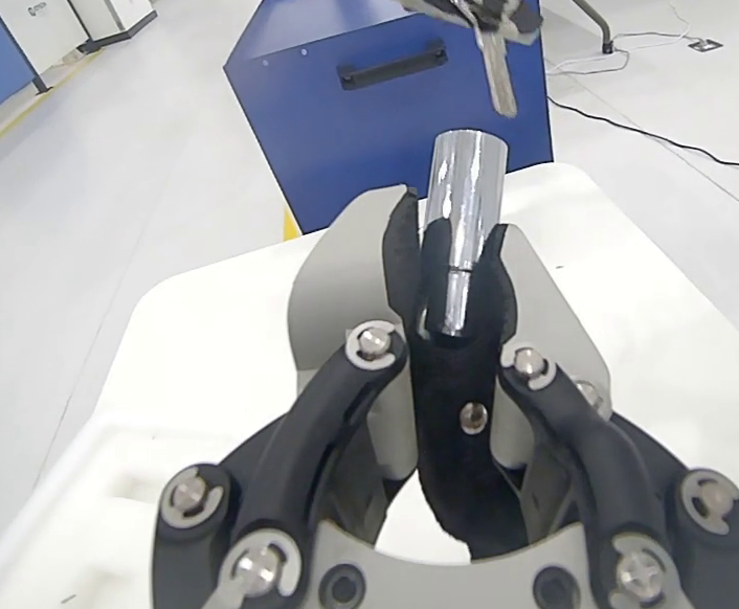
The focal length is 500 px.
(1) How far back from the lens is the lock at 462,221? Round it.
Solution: 0.1 m
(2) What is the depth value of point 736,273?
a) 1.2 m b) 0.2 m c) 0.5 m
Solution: a)
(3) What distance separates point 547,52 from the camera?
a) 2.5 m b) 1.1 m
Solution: a)
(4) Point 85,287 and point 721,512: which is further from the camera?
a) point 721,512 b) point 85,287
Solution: b)
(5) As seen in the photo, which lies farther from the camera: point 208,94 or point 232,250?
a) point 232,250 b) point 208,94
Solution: b)
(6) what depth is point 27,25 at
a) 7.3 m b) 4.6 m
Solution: b)
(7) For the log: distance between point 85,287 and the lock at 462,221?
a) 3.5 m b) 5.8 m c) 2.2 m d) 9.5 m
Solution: c)
